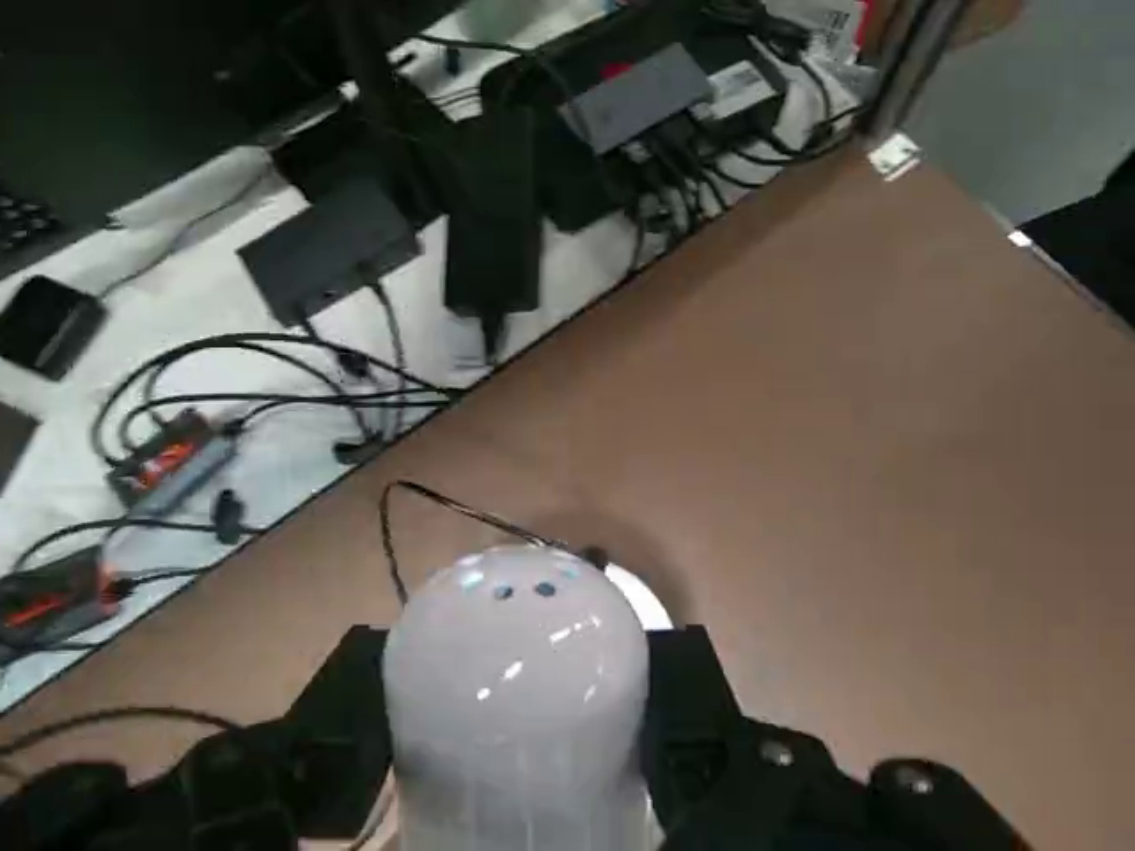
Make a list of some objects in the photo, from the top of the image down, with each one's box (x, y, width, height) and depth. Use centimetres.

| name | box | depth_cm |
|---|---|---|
| black monitor | [0, 0, 459, 229] | 48.6 |
| black power adapter | [442, 108, 101, 255] | 60.6 |
| black keyboard | [0, 186, 60, 75] | 63.5 |

